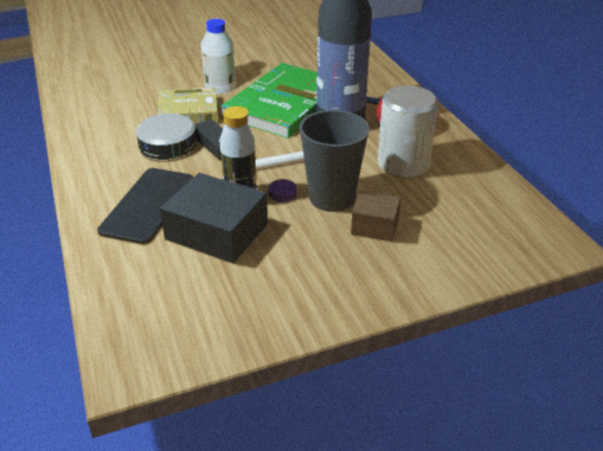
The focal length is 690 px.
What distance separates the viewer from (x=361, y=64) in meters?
0.978

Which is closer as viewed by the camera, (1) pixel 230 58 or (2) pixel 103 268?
(2) pixel 103 268

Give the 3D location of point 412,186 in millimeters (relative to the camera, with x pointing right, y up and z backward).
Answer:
(153, 54, -943)

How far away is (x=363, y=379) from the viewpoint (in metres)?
1.470

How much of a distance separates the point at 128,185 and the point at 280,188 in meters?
0.209

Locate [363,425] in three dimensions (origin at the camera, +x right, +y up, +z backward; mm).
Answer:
(121, -392, -1383)

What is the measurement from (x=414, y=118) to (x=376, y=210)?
0.143 meters

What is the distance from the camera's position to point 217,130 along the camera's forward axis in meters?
1.010

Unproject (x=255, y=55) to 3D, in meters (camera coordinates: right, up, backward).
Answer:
(-0.086, 0.318, -1.267)

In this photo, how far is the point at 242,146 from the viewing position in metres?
0.850

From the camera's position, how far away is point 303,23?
4.548ft

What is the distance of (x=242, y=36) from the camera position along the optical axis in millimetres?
1334

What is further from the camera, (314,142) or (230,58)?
(230,58)

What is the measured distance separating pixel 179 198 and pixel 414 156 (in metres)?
0.321

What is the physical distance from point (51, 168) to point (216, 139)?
23.4 centimetres

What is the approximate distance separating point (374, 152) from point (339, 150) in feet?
0.645

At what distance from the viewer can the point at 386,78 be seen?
1194mm

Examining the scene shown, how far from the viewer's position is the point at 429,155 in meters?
0.950

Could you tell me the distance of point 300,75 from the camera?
1.158 m

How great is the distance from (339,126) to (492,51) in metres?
2.059
